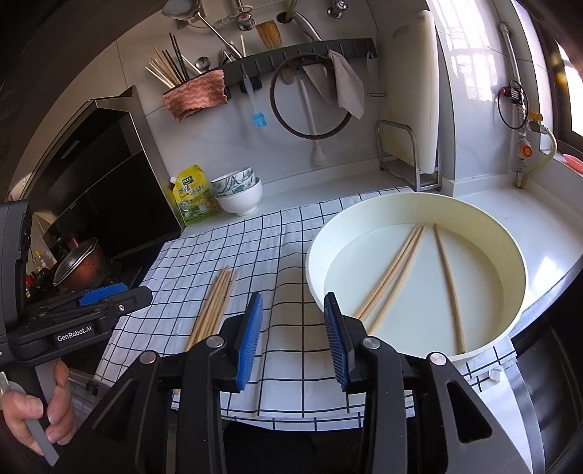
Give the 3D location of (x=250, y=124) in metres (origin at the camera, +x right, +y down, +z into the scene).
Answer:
(-0.125, -0.362, 0.574)

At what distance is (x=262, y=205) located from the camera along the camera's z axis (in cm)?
64.7

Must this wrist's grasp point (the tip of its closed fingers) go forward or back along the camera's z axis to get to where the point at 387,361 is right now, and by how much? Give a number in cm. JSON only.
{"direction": "back", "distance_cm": 6.4}

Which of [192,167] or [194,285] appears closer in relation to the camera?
[194,285]

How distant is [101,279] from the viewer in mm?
415

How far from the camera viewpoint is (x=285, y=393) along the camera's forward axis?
0.696ft

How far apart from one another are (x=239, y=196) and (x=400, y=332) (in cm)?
48.4

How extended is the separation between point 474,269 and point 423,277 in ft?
0.289

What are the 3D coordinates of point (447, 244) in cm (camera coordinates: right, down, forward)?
(24.8, -0.8, 29.6)

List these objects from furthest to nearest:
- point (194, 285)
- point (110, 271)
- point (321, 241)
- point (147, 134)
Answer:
point (147, 134)
point (110, 271)
point (194, 285)
point (321, 241)

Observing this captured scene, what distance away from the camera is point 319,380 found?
220 mm

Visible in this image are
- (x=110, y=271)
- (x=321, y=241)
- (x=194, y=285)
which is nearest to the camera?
(x=321, y=241)

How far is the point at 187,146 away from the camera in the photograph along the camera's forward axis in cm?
58.9

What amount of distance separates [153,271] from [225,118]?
1.543 ft

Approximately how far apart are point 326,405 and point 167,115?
30.90 inches

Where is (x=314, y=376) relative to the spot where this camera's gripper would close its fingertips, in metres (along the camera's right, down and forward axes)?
(0.023, 0.109, 0.096)

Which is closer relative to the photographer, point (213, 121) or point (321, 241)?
point (321, 241)

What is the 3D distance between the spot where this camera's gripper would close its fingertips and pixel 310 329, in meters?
0.167

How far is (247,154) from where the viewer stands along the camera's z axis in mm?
626

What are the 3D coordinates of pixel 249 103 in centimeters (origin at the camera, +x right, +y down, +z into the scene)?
(-12.5, -41.8, 53.4)

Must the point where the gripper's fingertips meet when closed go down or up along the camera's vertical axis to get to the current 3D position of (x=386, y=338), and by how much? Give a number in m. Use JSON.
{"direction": "down", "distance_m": 0.061}

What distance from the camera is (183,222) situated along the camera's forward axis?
0.678m

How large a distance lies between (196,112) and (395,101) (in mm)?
554

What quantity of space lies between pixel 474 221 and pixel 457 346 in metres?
0.206

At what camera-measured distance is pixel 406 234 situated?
342mm

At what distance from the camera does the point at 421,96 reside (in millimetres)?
334

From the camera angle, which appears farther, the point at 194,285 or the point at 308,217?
the point at 308,217
